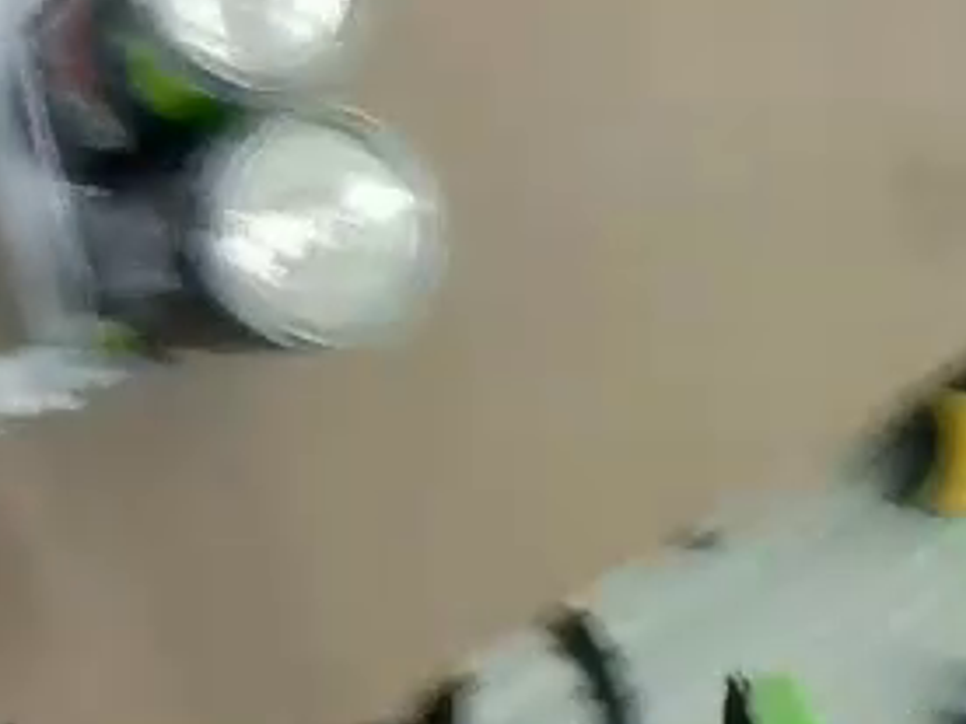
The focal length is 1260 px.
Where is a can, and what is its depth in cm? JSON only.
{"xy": [295, 236], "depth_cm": 28.0}
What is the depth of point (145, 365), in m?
0.410
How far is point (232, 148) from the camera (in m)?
0.274
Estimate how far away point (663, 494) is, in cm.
51.6
